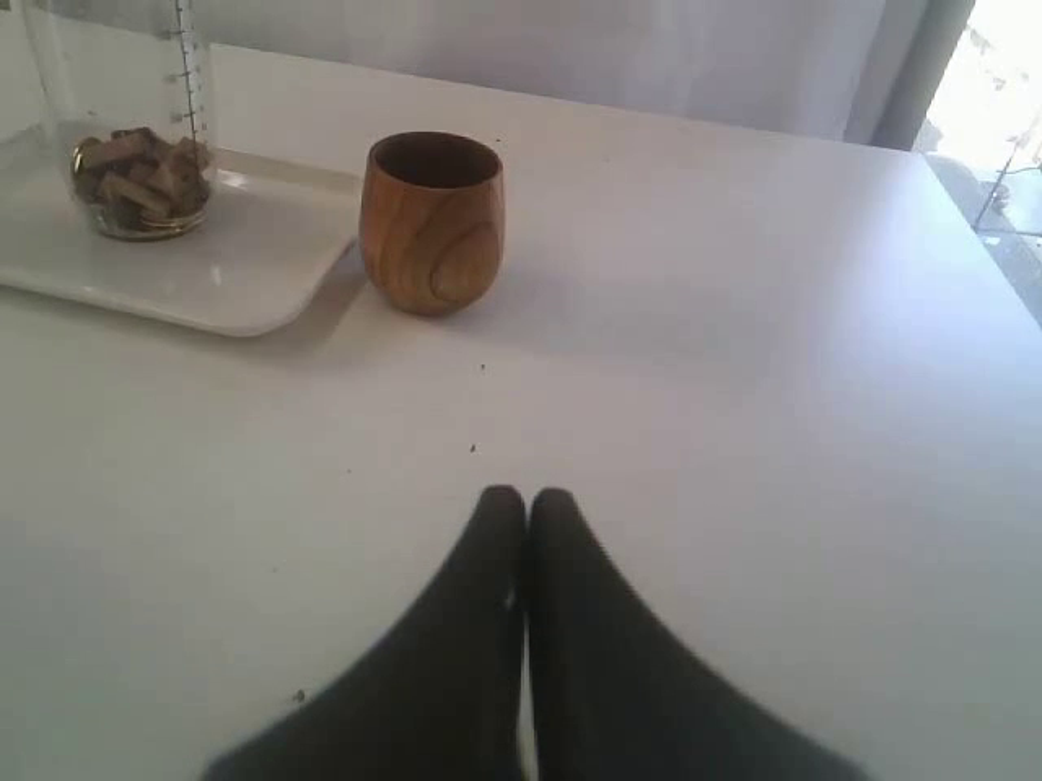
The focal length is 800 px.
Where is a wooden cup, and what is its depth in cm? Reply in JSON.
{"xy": [432, 220], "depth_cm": 37.5}
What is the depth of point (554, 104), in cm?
70.5
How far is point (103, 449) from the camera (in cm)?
32.1
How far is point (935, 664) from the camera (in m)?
0.281
